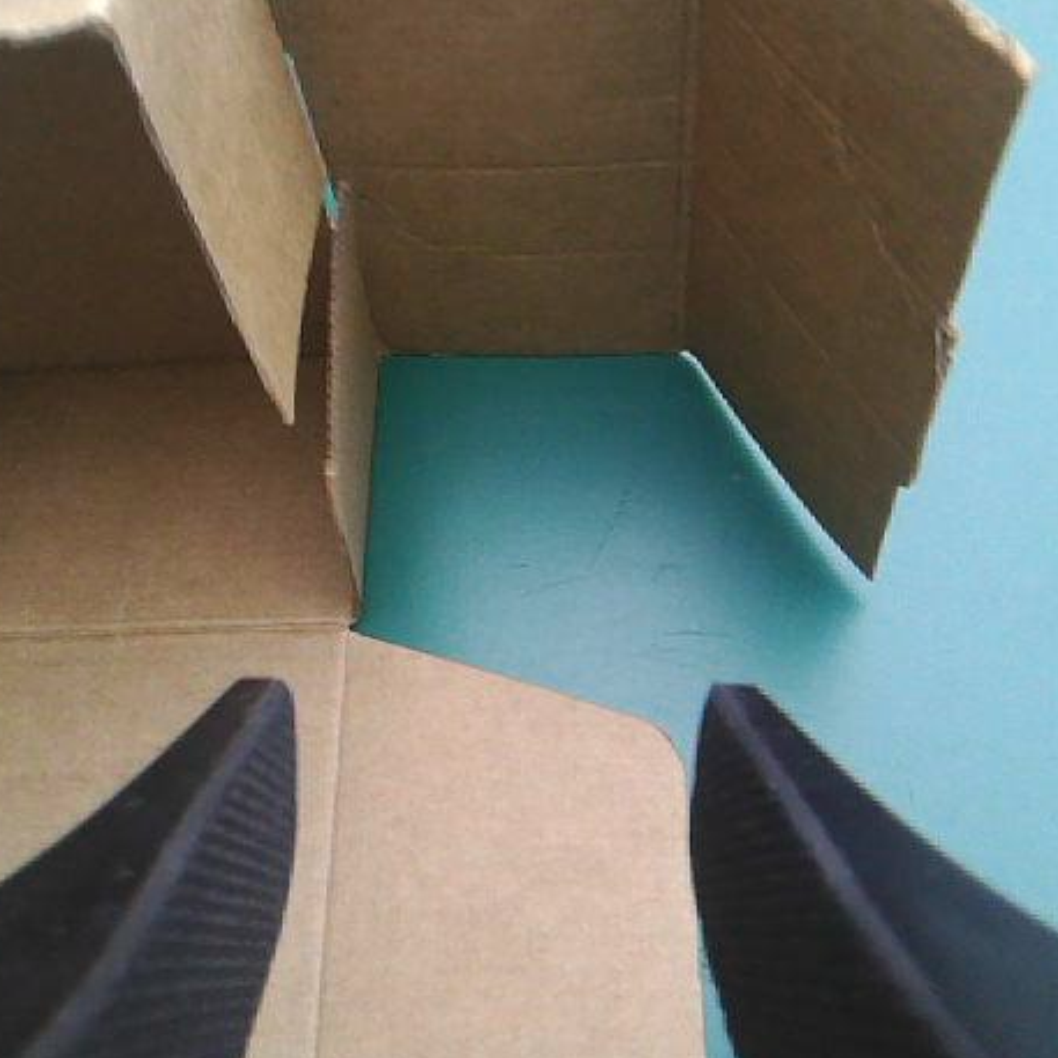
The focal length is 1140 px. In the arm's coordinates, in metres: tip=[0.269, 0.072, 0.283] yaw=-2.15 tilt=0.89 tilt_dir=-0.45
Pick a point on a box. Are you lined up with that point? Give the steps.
Box: pixel (172, 447)
Spot straight below the gripper: (594, 975)
Gap right in the picture ≈ -0.131 m
Gap up in the picture ≈ 0.155 m
Picture right, in the arm's axes = (cos(yaw), sin(yaw)) = (cos(-2.15), sin(-2.15)) = (-0.547, -0.837)
Picture up, in the arm's axes = (-sin(yaw), cos(yaw)) = (0.837, -0.547)
Move = gap right * picture right + gap up * picture up = -0.131 * (-0.547, -0.837) + 0.155 * (0.837, -0.547) = (0.201, 0.025) m
Goal = tip + move = (0.269, 0.072) + (0.201, 0.025) = (0.470, 0.097) m
Length of the move = sqrt(0.201^2 + 0.025^2) = 0.203 m
Lined up (within 0.02 m)? 0.203 >= 0.02, so no
